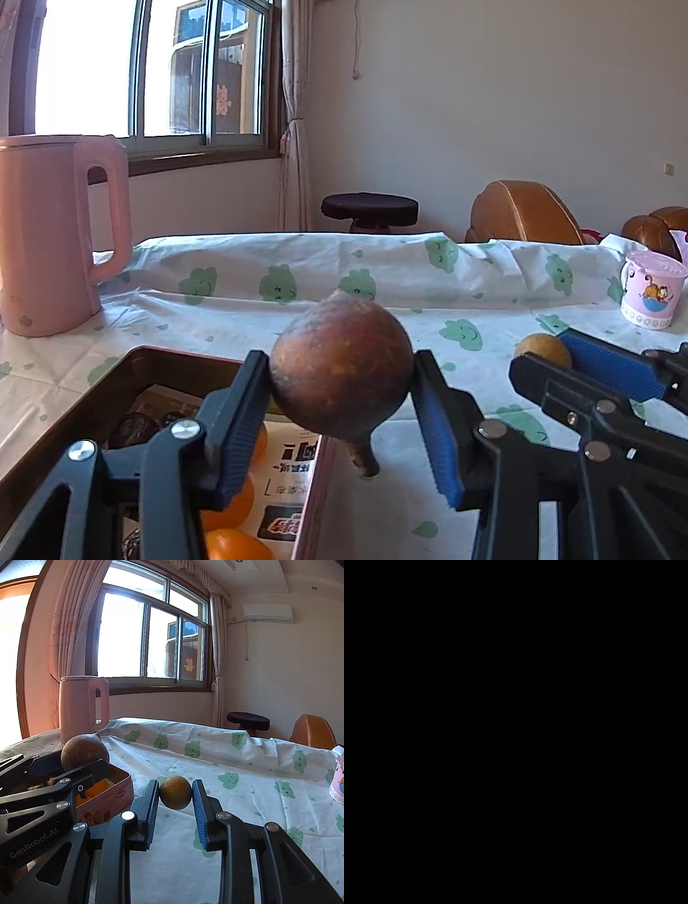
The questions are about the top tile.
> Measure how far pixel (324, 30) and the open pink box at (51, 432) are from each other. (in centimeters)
approx 283.0 cm
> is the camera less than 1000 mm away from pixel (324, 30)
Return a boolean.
false
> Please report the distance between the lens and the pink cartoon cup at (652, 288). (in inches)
Depth: 13.5 in.
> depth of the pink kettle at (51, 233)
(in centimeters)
The depth is 28.9 cm.
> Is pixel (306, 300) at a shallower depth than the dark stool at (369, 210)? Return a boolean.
true
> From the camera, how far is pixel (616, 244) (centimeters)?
Looks like 50.1 cm.
